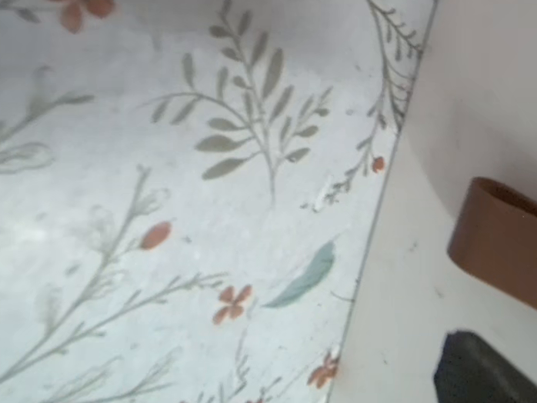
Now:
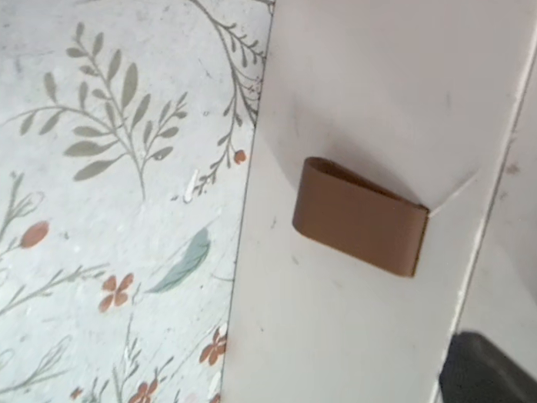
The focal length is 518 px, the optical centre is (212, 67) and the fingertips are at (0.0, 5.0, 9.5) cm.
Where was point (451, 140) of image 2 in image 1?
out of view
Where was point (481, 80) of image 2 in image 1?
out of view
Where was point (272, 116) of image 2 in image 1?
[424, 121]
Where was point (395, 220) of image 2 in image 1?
out of view
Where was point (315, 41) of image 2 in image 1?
[495, 37]
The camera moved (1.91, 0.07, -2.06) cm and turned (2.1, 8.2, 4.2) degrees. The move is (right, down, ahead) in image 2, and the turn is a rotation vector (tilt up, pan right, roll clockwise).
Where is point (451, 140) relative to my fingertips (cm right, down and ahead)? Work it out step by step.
Same point in image 1: out of view, so can't triangulate
Depth ≈ 12.5 cm
Right of the camera = (x - centre x) * depth / focal length = (451 - 212) * 12.5 / 518 = 5.8 cm
Down from the camera = (y - centre y) * depth / focal length = (140 - 67) * 12.5 / 518 = 1.8 cm
Offset = (right, down, depth) - fingertips = (5.8, 1.8, 12.5) - (0.0, 5.0, 9.5) = (5.8, -3.2, 3.0) cm
Is that point where the fingertips would close? no
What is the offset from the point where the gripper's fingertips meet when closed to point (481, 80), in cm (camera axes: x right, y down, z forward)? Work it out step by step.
Same point in image 1: out of view, so can't triangulate
Depth ≈ 11.9 cm
Right of the camera = (x - centre x) * depth / focal length = (481 - 212) * 11.9 / 518 = 6.2 cm
Down from the camera = (y - centre y) * depth / focal length = (80 - 67) * 11.9 / 518 = 0.3 cm
Offset = (right, down, depth) - fingertips = (6.2, 0.3, 11.9) - (0.0, 5.0, 9.5) = (6.2, -4.7, 2.4) cm
Is that point where the fingertips would close? no
